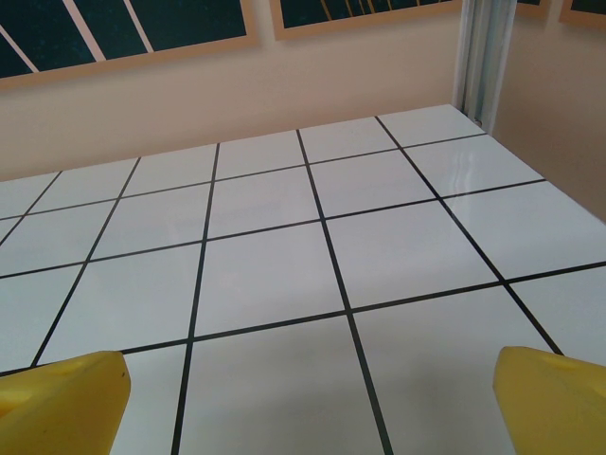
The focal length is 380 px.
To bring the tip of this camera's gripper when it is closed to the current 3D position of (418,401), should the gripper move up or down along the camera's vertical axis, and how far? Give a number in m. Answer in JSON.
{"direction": "down", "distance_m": 0.049}

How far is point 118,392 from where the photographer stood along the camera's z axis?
90 mm

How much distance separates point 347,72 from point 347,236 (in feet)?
0.847

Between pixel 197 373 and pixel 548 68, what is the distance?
42.1 cm

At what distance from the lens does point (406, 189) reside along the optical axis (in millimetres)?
331

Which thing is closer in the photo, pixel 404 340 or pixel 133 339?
pixel 404 340

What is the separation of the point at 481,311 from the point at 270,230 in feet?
0.547

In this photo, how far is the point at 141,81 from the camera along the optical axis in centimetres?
42.9

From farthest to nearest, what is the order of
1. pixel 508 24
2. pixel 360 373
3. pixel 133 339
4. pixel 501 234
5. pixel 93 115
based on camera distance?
pixel 93 115 > pixel 508 24 > pixel 501 234 > pixel 133 339 > pixel 360 373

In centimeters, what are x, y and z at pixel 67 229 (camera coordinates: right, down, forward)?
(-22.3, -0.2, 35.2)

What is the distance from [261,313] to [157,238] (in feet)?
0.446

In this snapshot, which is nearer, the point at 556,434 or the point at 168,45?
the point at 556,434

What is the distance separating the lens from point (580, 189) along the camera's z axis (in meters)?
0.350

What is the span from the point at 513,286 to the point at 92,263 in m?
0.313

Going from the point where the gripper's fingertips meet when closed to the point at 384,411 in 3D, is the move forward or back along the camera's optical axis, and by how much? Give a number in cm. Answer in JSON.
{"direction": "forward", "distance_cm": 8.8}

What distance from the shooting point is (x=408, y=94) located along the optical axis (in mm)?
481

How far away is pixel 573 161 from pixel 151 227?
40.2 cm

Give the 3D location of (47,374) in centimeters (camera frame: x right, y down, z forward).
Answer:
(-5.3, 3.0, 7.6)

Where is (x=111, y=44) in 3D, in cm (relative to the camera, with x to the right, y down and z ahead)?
(-20.9, -20.4, 40.3)

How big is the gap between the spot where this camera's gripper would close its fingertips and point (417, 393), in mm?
118

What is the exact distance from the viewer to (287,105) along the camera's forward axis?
468 millimetres

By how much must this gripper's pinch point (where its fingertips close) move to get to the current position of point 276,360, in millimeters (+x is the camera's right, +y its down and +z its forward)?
(-17, 39, 118)

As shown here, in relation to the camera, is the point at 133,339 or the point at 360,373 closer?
the point at 360,373

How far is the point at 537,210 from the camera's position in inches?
11.19

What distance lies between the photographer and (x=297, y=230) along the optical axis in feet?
0.998

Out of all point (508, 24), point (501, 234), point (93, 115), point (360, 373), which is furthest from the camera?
point (93, 115)

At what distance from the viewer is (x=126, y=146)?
1.542ft
